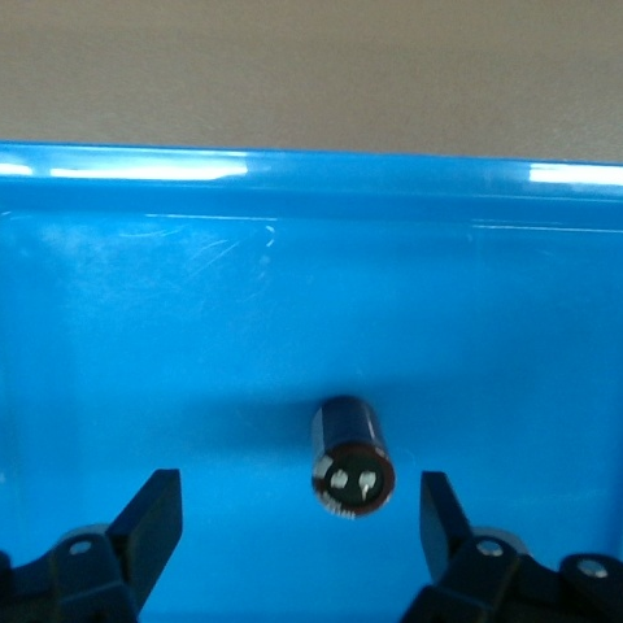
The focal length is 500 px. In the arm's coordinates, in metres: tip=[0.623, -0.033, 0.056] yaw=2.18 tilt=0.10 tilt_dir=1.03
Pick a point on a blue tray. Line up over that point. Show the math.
Blue tray: pixel (129, 312)
Where the gripper would land: (302, 430)
Offset right in the picture ≈ -0.072 m
Offset up in the picture ≈ 0.056 m
Picture right, in the arm's axes = (cos(yaw), sin(yaw)) = (cos(2.18), sin(2.18)) = (-0.572, 0.820)
Picture up, in the arm's axes = (-sin(yaw), cos(yaw)) = (-0.820, -0.572)
Move = offset right × picture right + offset up × picture up = -0.072 × (-0.572, 0.820) + 0.056 × (-0.820, -0.572) = (-0.005, -0.091) m
Target = tip + move = (0.623, -0.033) + (-0.005, -0.091) = (0.618, -0.124) m
Distance to move = √((-0.005)² + (-0.091)²) = 0.091 m
Lined up already (within 0.02 m)? 0.091 ≥ 0.02, so no
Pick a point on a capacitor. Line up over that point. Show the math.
Capacitor: pixel (354, 476)
Where the gripper would land: (302, 430)
Offset right in the picture ≈ 0.020 m
Offset up in the picture ≈ 0.004 m
Picture right, in the arm's axes = (cos(yaw), sin(yaw)) = (cos(2.18), sin(2.18)) = (-0.572, 0.820)
Picture up, in the arm's axes = (-sin(yaw), cos(yaw)) = (-0.820, -0.572)
Move = offset right × picture right + offset up × picture up = 0.020 × (-0.572, 0.820) + 0.004 × (-0.820, -0.572) = (-0.015, 0.014) m
Target = tip + move = (0.623, -0.033) + (-0.015, 0.014) = (0.608, -0.019) m
Distance to move = √((-0.015)² + 0.014²) = 0.021 m
Lined up already (within 0.02 m)? 0.021 ≥ 0.02, so no
